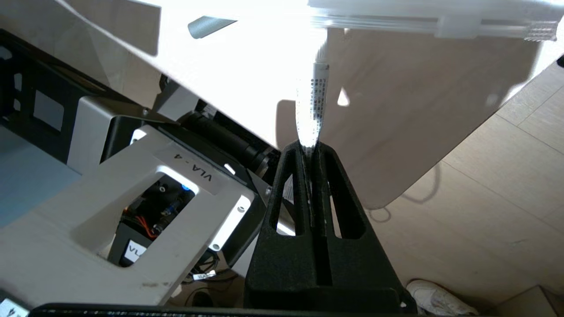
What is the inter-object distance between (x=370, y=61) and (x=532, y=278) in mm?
1329

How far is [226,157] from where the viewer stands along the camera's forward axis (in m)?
0.452

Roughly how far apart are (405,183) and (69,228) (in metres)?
0.283

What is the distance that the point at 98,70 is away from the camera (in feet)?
3.760

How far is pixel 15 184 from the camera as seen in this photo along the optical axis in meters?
0.879

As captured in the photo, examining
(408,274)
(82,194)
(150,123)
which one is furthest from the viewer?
(408,274)

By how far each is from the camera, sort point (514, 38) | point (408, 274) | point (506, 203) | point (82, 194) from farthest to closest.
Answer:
point (408, 274) > point (506, 203) > point (82, 194) > point (514, 38)

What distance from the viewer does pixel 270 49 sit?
16.4cm

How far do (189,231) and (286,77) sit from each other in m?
0.225

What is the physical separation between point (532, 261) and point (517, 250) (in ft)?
0.232

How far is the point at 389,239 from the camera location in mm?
1150

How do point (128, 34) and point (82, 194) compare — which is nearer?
point (128, 34)

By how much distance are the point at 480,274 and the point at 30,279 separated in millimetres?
1348

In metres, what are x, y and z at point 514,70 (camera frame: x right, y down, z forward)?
(0.111, -0.043, 0.137)

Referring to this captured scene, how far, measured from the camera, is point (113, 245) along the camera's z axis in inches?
18.65

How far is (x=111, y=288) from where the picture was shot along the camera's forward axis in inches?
9.26

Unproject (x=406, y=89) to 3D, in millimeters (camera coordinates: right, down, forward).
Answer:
(66, -38, 154)

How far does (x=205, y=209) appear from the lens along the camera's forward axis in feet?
1.163

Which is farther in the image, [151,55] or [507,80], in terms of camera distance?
[151,55]

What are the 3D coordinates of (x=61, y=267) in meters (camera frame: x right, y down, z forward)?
(-0.181, 0.088, 0.228)

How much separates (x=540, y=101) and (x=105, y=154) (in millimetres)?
1051

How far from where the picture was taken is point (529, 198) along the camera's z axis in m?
0.909

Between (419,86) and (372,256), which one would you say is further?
(419,86)
